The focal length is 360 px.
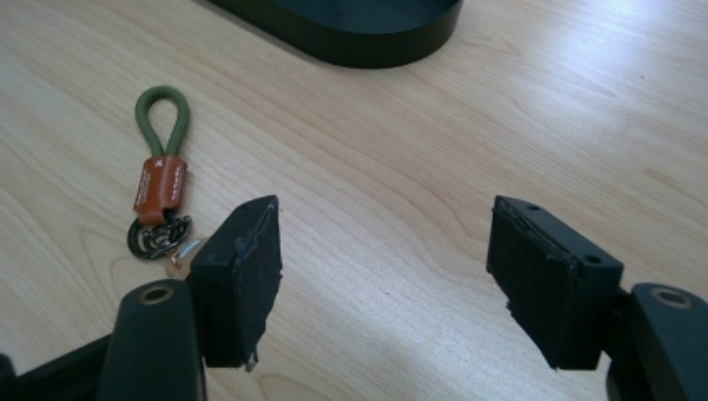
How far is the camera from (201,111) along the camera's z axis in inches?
9.43

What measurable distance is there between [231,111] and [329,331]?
0.15 meters

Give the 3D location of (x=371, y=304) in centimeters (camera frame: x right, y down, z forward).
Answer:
(0.9, 5.2, 18.1)

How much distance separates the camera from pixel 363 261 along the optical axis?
7.55 inches

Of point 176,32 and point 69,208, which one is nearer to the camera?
point 69,208

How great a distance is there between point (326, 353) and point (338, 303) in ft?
0.08

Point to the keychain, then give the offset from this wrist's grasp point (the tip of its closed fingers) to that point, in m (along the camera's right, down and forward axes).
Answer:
(161,187), offset (-0.113, -0.013, 0.084)

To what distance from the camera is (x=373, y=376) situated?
165mm

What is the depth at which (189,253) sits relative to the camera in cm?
19.1

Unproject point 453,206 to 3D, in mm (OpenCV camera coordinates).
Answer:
(58, 4, 209)

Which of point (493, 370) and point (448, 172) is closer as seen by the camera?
point (493, 370)

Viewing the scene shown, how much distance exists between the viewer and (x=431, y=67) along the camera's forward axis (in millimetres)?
265

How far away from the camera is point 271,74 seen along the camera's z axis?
25.8cm

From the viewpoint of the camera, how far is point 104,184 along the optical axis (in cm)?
21.1

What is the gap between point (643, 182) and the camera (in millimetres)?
220

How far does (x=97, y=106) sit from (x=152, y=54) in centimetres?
5.6

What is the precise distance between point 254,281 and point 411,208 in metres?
0.14

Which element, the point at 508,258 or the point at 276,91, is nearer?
the point at 508,258
